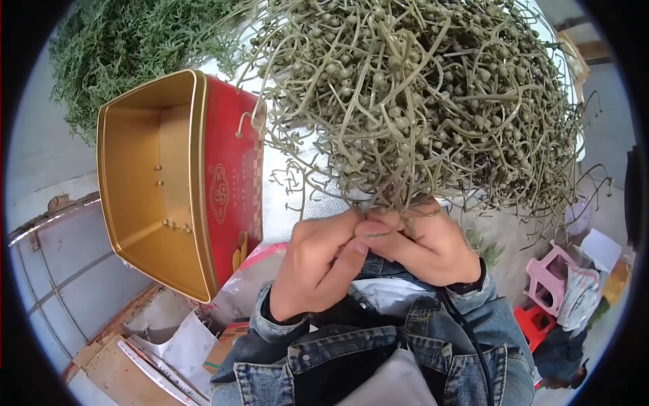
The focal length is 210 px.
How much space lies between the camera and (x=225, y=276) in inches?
6.45

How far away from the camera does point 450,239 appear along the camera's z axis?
145 mm

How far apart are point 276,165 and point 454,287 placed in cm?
26.0

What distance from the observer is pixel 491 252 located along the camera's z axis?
3.026 ft

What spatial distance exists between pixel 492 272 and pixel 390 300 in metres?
1.099

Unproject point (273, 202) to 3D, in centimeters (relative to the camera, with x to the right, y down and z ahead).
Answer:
(-6.0, 0.4, 23.9)

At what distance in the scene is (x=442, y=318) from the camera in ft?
0.726

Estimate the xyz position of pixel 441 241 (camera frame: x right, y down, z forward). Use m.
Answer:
(0.093, 0.034, 0.144)

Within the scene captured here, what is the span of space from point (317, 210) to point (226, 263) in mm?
115

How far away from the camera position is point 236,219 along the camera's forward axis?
17.9 centimetres

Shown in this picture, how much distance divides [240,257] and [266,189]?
8.4cm

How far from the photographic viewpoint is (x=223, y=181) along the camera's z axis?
0.491ft

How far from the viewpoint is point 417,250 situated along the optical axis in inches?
5.81

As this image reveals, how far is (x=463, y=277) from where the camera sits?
0.155m

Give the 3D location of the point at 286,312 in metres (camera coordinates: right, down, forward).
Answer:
(-0.043, 0.127, 0.206)

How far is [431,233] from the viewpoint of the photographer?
144 mm
